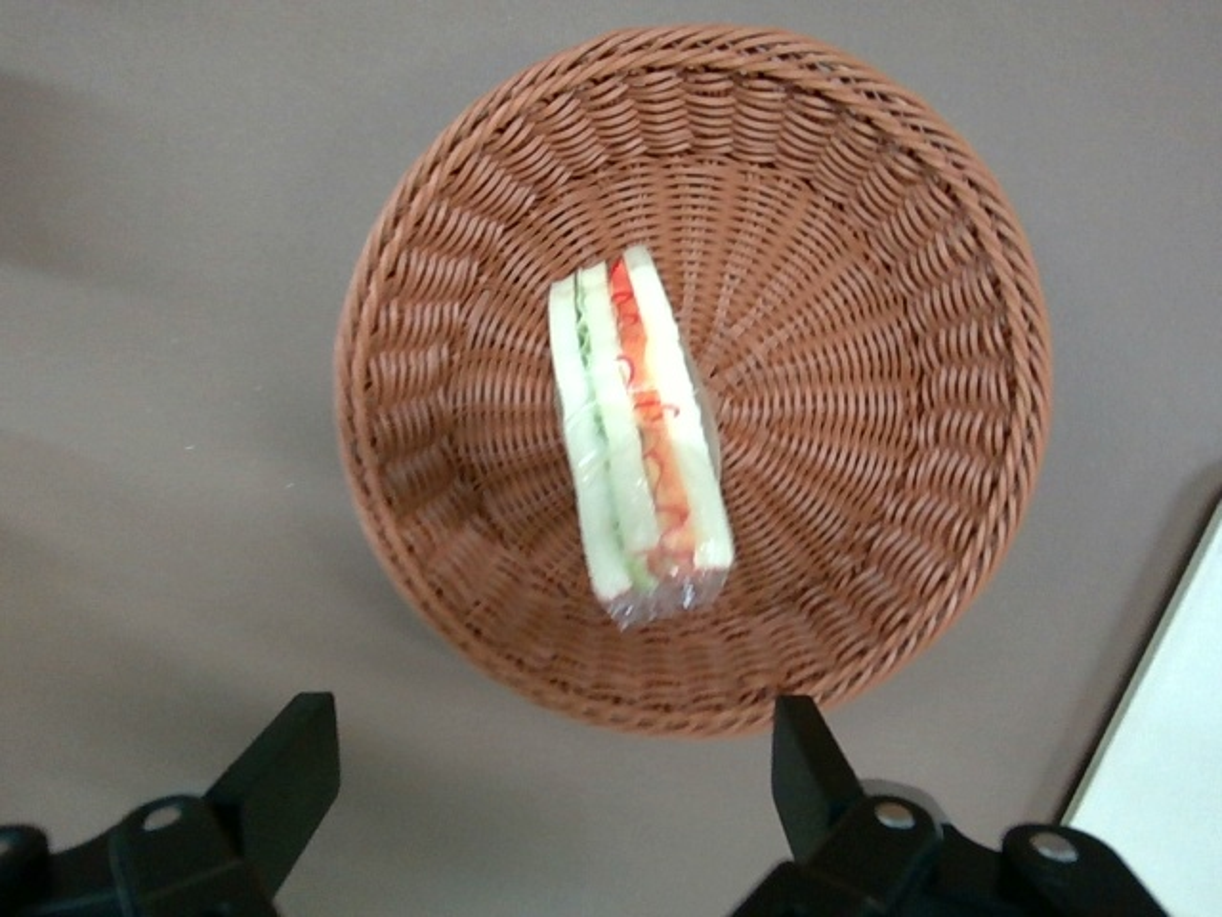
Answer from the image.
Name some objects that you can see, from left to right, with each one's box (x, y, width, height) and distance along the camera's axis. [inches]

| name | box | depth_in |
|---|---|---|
| brown wicker basket | [336, 27, 714, 709] | 13.1 |
| wrapped sandwich | [550, 246, 183, 381] | 9.6 |
| white flat panel | [1067, 508, 155, 409] | 15.2 |

